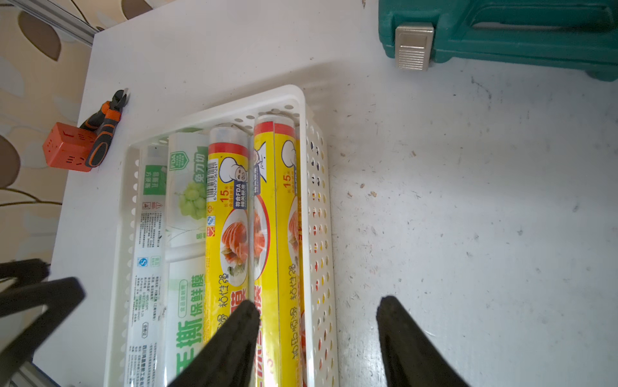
For the next grasp on the yellow rolls @ <227, 217>, shift left or shift right? Use a full sentence.
Aligning the TCP with the yellow rolls @ <227, 217> requires a shift to the left.

Along the approach axis only, how far from the fingertips to the yellow rolls @ <227, 217>, in m? Use a full sentence.
Counting only the direction the gripper points, the yellow rolls @ <227, 217> is ahead of the jaw tips by 0.114 m.

